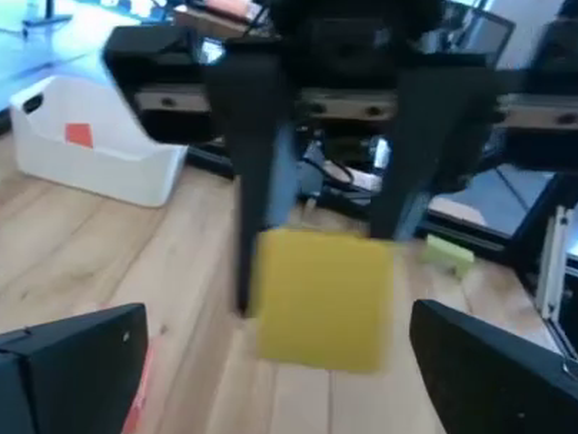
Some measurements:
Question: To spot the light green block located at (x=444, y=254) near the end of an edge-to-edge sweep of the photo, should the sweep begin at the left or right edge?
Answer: left

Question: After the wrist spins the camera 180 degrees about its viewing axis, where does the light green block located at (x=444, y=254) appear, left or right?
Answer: left

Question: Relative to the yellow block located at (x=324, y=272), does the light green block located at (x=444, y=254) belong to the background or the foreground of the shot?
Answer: the background

